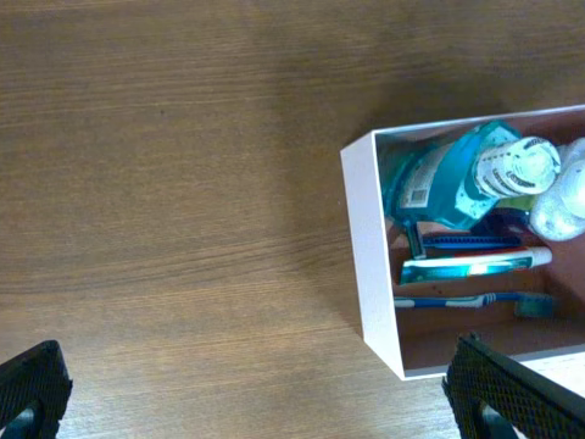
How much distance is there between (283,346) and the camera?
1.269 feet

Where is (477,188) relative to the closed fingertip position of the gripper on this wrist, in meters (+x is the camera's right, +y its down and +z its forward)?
(0.126, -0.054, 0.168)

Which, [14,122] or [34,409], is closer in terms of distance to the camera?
[34,409]

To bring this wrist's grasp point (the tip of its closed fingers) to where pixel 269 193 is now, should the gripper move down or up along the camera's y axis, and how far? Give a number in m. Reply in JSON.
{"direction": "up", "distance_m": 0.059}

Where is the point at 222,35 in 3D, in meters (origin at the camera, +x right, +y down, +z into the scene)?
(-0.068, -0.178, 0.378)

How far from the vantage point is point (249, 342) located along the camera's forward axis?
38.3 cm

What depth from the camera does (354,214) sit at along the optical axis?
374 mm

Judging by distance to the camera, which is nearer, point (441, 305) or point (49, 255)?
point (49, 255)

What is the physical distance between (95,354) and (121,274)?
81mm

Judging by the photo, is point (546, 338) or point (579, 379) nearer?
point (546, 338)

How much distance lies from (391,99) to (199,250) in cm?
24.0

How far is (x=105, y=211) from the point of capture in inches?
14.39

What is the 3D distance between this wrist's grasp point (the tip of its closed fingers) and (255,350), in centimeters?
30.5

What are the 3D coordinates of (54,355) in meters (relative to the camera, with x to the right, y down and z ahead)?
(-0.055, 0.031, 0.086)

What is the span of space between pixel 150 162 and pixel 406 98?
258 millimetres

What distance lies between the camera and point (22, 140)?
356mm

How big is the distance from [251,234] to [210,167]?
0.249 ft

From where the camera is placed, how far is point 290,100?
15.20 inches

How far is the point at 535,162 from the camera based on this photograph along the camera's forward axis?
0.229 m

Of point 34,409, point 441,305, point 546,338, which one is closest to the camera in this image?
point 34,409

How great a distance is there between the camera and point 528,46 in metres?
0.415

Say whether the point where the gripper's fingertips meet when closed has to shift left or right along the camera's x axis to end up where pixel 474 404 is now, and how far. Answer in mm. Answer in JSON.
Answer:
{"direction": "right", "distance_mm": 48}

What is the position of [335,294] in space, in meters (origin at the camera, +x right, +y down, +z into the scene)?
(0.041, 0.073, 0.392)

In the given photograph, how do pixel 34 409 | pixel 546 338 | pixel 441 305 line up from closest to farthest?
pixel 34 409 < pixel 546 338 < pixel 441 305

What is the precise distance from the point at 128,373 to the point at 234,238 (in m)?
0.166

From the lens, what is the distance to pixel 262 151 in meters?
0.383

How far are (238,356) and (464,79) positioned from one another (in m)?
0.354
